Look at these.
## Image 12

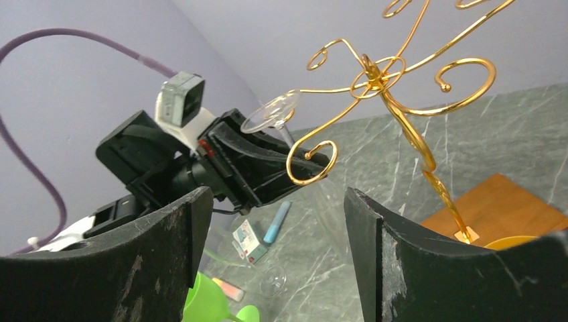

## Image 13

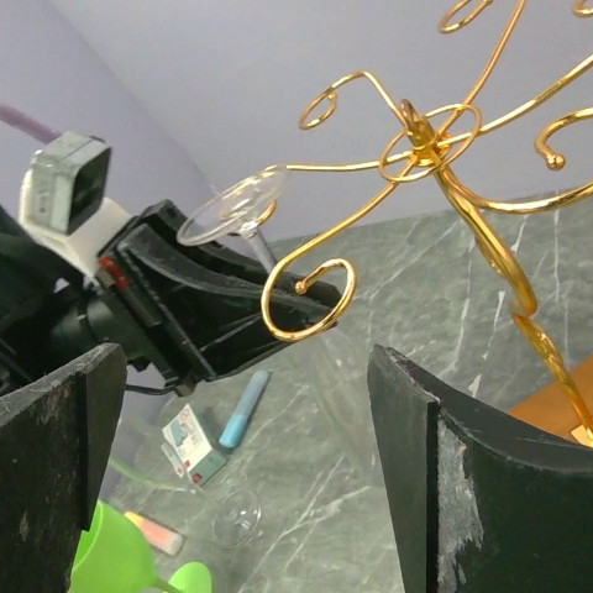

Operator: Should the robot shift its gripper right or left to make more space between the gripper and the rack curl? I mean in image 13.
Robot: left
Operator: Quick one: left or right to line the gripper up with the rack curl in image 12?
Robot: right
